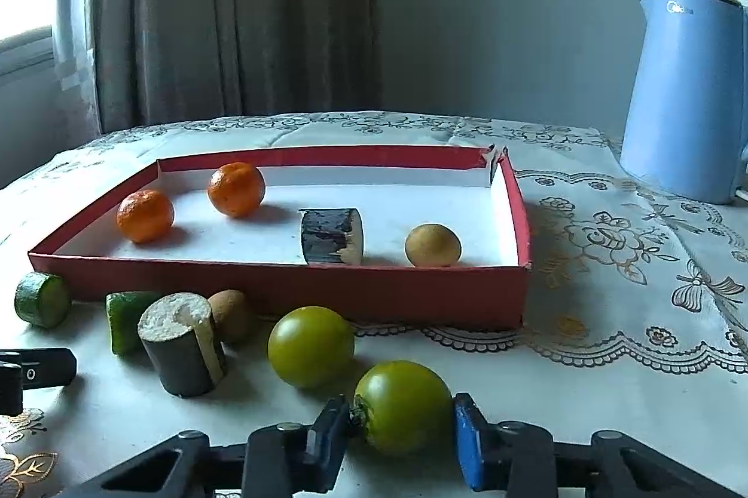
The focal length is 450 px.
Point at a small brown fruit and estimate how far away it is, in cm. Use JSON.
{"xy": [432, 245], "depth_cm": 24.1}
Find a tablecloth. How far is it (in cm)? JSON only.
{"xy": [643, 380], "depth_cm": 18.2}
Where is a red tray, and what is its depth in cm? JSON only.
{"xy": [284, 290], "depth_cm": 20.6}
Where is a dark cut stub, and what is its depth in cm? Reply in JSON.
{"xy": [183, 344], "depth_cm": 16.4}
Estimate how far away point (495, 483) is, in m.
0.091
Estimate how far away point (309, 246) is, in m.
0.242
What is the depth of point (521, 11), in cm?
96.7
